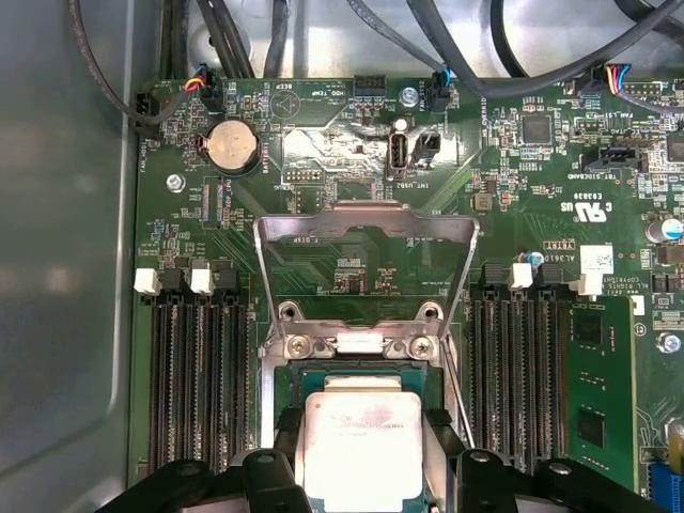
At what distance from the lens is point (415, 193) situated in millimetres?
170

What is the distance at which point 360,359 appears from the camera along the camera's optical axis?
161 mm

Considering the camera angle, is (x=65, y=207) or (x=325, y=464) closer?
(x=65, y=207)

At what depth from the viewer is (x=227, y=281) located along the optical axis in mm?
154

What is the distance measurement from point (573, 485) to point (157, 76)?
0.210m

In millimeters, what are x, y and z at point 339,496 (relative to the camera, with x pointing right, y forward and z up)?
(0, 153, -85)

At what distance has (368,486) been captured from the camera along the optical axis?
154 mm

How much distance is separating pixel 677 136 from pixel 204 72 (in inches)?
7.39

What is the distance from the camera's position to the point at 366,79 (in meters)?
0.170

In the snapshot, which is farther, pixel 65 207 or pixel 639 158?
pixel 639 158

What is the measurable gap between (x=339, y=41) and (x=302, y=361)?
14.1 centimetres

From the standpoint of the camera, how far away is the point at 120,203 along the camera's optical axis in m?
0.164

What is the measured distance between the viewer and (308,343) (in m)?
0.161

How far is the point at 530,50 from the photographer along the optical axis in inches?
7.36

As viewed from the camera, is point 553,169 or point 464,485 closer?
point 464,485

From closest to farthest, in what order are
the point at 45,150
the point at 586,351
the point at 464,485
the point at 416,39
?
1. the point at 464,485
2. the point at 45,150
3. the point at 586,351
4. the point at 416,39

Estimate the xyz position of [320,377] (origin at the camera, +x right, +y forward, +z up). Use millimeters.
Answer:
(-7, 159, -44)

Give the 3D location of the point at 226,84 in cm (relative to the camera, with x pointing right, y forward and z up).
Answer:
(-4.7, 17.4, 7.3)

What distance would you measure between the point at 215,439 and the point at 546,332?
0.439 ft

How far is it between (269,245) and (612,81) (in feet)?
0.465

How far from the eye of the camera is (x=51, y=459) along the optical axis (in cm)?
12.6

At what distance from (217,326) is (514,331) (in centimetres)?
11.5

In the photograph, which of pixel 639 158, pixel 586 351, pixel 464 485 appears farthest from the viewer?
pixel 639 158
